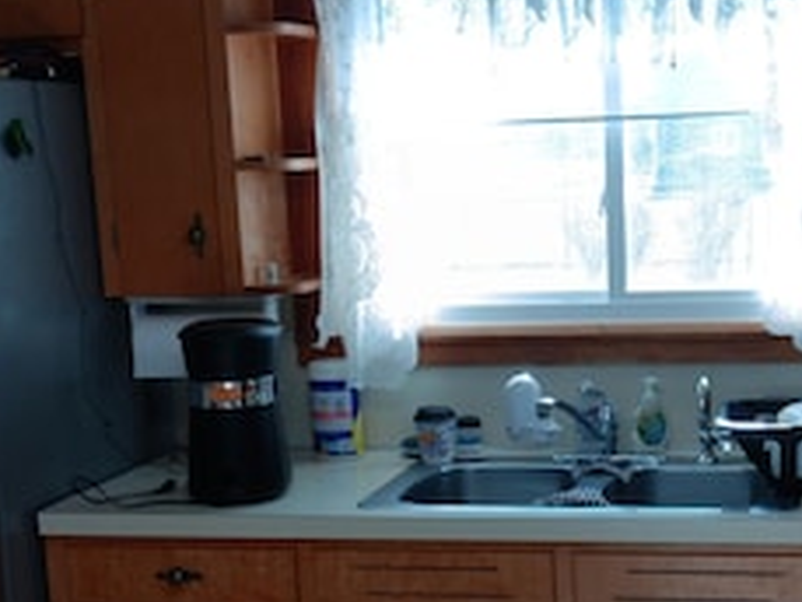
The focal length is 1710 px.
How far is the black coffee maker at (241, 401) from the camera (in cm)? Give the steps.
Edges: (230, 317), (240, 506)
Real span ≈ 34.3 cm
Span in the image = √((240 - 230)² + (506 - 317)²) = 189 px
Depth = focal length · real span / span in the image = 1710 · 34.3 / 189 = 310.3 cm
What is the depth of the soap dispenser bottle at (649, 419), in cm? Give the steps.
Edges: (652, 375), (652, 453)
Real span ≈ 15.4 cm
Span in the image = 453 - 375 = 78 px
Depth = focal length · real span / span in the image = 1710 · 15.4 / 78 = 337.6 cm
